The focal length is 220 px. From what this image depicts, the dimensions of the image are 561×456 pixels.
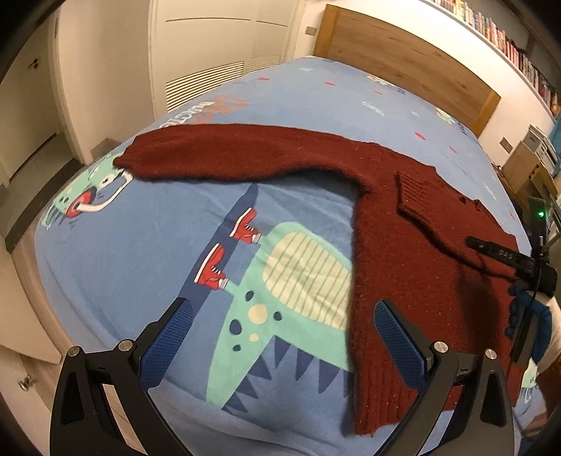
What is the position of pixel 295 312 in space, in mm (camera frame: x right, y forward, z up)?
(12, 194, -71)

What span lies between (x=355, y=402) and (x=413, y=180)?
33.8 centimetres

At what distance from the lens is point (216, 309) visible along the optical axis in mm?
184

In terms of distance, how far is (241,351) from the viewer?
0.167m

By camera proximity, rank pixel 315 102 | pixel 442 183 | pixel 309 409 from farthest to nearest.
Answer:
pixel 315 102
pixel 442 183
pixel 309 409

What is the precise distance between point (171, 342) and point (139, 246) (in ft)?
0.558

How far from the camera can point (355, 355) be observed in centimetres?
17.0

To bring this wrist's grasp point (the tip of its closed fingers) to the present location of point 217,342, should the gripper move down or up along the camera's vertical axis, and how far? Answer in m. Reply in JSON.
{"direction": "down", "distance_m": 0.058}

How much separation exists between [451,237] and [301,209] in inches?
9.44

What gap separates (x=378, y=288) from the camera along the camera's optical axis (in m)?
0.204

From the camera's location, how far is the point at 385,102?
27.48 inches

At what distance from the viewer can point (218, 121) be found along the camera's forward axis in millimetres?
367

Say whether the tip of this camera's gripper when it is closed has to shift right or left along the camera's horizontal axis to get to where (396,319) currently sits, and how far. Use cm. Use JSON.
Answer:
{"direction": "right", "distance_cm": 5.2}

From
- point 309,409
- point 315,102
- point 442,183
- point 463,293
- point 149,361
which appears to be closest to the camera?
point 149,361

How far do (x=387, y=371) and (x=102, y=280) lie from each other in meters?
0.310

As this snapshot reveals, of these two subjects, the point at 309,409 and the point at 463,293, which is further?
the point at 463,293

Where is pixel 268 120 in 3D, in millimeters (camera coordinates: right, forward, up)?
(-28, 397, 237)

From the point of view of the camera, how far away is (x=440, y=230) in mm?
258

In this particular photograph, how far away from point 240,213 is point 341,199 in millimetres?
131

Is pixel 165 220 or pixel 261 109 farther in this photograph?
pixel 261 109

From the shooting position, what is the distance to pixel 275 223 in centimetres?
24.3

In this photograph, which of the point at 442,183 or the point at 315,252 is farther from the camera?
the point at 442,183

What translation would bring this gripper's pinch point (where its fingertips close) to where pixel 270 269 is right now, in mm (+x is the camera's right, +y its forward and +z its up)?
(-12, 84, 2)

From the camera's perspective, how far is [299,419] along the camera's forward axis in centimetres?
13.9

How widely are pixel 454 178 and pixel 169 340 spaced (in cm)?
68.9

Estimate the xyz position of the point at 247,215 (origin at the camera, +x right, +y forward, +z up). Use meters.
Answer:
(-0.041, 0.246, 0.024)

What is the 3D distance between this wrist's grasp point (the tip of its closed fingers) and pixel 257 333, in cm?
7.3
